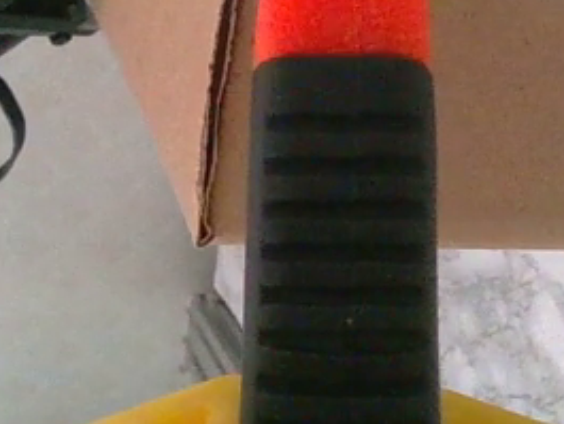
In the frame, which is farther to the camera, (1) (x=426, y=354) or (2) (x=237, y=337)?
(2) (x=237, y=337)

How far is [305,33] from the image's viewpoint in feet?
0.203

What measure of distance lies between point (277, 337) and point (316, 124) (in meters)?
0.015

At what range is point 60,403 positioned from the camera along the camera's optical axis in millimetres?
810

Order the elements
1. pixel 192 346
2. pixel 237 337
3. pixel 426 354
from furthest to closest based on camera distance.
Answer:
pixel 192 346, pixel 237 337, pixel 426 354

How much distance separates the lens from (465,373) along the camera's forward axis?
35.7cm

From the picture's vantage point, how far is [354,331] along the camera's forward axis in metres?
0.061

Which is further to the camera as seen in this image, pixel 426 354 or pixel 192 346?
pixel 192 346

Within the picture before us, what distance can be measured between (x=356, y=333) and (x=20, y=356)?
30.40 inches

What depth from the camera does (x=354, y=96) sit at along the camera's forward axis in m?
0.061

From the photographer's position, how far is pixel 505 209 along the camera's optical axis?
0.124 meters

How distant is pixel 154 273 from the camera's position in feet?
2.650

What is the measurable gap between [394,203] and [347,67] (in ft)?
0.035

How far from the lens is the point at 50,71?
729mm

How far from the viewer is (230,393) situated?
0.291 ft

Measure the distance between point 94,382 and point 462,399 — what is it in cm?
76.7

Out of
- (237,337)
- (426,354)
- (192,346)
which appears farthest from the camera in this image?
(192,346)

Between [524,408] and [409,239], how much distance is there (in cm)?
27.8

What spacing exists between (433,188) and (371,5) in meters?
0.014

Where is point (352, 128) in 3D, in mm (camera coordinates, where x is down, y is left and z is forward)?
(-6, -5, 61)

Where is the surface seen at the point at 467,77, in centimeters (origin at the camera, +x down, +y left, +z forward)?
(-1.8, -2.6, 11.3)

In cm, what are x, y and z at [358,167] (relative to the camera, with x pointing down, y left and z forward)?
(-0.3, -0.6, 6.1)
